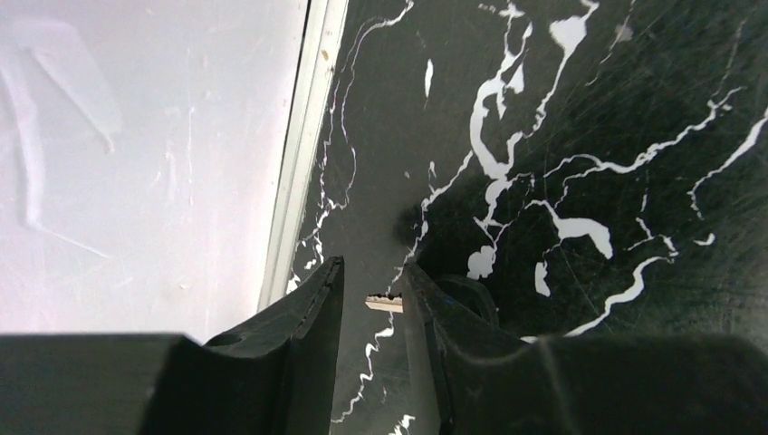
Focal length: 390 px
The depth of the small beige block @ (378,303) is 0.167 m.
